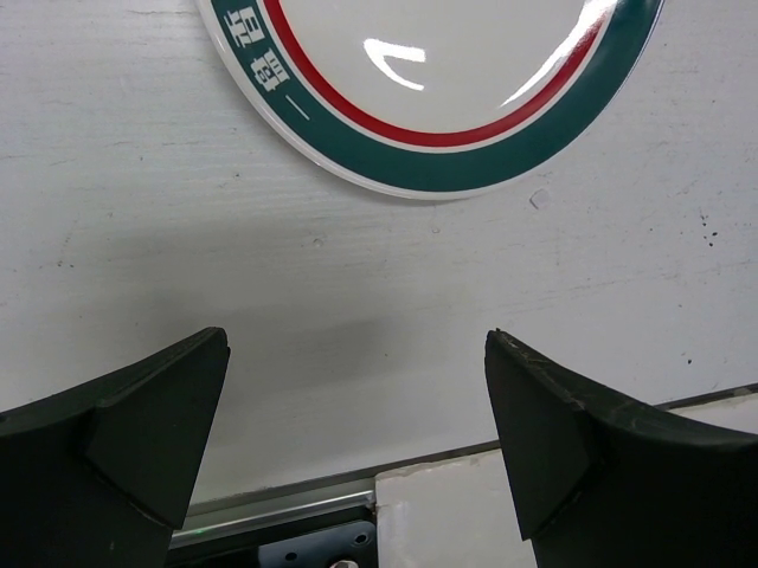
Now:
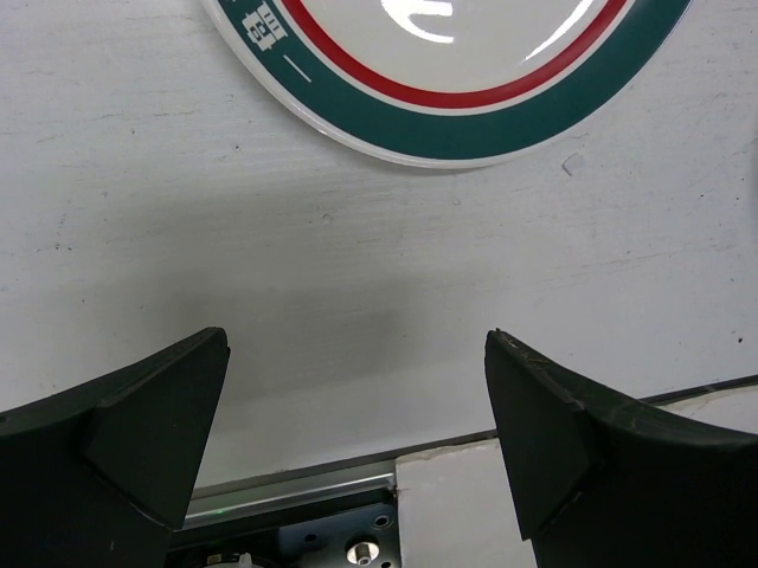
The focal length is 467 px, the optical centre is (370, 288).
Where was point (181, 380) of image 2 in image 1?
on the gripper
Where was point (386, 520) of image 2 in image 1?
[365, 537]
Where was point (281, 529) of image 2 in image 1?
[261, 548]
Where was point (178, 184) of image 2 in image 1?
[180, 207]
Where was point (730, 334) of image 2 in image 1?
[680, 356]
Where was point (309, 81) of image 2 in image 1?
[308, 118]
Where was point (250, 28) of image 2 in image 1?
[257, 71]
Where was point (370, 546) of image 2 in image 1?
[349, 563]
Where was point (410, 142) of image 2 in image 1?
[396, 175]
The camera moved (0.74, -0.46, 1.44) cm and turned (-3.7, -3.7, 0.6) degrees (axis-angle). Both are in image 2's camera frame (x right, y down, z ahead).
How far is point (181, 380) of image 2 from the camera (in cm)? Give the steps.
In image 1: it moves with the camera, so can't triangulate
Depth by eye: about 11.6 cm
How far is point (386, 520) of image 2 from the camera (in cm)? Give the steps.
In image 1: (365, 537)
Lens distortion: small
Without the rotation = (365, 537) rotated by (3.7, 3.7, -0.6) degrees = (397, 500)
Disparity in y = 500 - 520 = -20 px
Pixels from centre = 500 - 288 = 212 px
Depth = (focal length * move down - pixels from centre * move ahead) / disparity = (467 * (-0.46) - 212 * 1.44) / (-20) = (-214.82 - 305.28) / (-20) = -520.1 / (-20) = 26.0 cm
